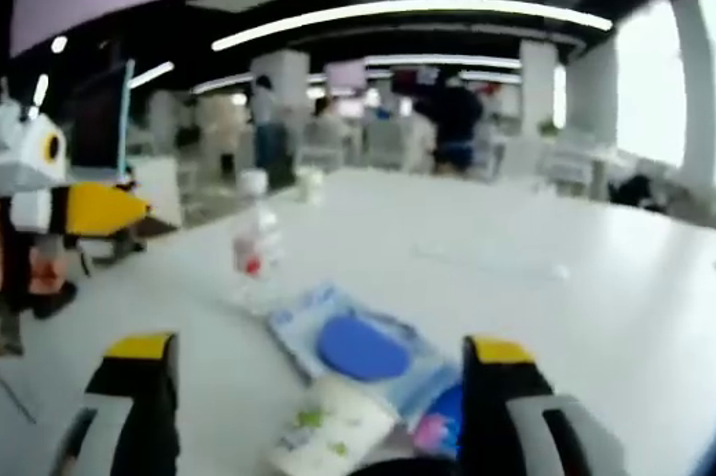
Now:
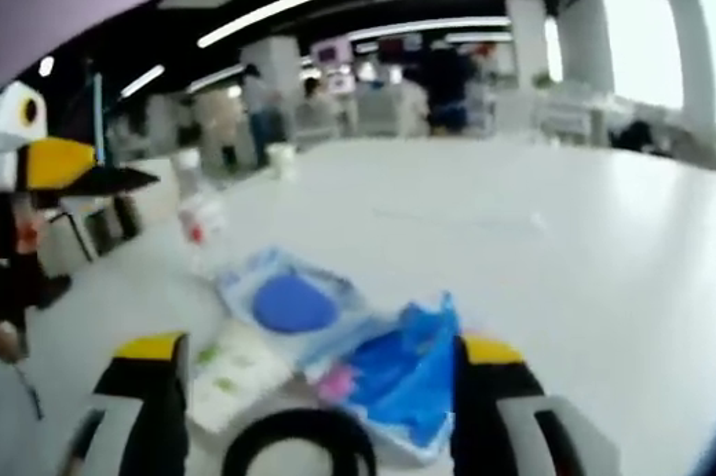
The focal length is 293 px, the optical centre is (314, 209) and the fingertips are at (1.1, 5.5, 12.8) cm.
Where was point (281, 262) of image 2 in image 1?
[338, 301]
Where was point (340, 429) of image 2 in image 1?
out of view
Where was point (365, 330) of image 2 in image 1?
[443, 379]
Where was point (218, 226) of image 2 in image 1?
[276, 259]
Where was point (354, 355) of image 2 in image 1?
[438, 404]
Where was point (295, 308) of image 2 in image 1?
[366, 354]
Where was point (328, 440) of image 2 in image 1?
out of view
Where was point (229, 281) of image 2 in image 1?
[281, 318]
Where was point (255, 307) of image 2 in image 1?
[320, 350]
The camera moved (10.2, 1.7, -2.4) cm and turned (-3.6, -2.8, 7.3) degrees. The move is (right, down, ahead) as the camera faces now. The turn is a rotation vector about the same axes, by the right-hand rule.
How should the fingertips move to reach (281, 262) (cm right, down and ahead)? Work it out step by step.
Same point in image 1: (338, 301)
Lens distortion: small
Without the rotation = (338, 301) rotated by (3.6, 2.8, -7.3) degrees = (362, 277)
Parallax in x = 362 − 281 = 81 px
Pixels from centre = 362 − 314 = 48 px
Depth = (focal length × move right − pixels from centre × move ahead) ÷ parallax = (293 × 10.2 − 48 × (-2.4)) ÷ 81 = (2988.6 − (-115.2)) ÷ 81 = 3103.8 ÷ 81 = 38.3 cm
Right of the camera = (x − centre x) × depth ÷ focal length = (281 − 314) × 38.3 ÷ 293 = -4.3 cm
Down from the camera = (y − centre y) × depth ÷ focal length = (262 − 209) × 38.3 ÷ 293 = 6.9 cm
Offset = (right, down, depth) − fingertips = (-4.3, 6.9, 38.3) − (1.1, 5.5, 12.8) = (-5.4, 1.4, 25.5) cm
Is that point where the fingertips would close? no
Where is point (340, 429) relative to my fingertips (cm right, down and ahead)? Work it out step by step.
Same point in image 1: out of view, so can't triangulate
Estimated depth ≈ 15.7 cm
Right of the camera ≈ 1.8 cm
Down from the camera ≈ 15.0 cm
Offset = (right, down, depth) − fingertips = (1.8, 15.0, 15.7) − (1.1, 5.5, 12.8) = (0.7, 9.5, 2.9) cm
Is that point where the fingertips would close? no
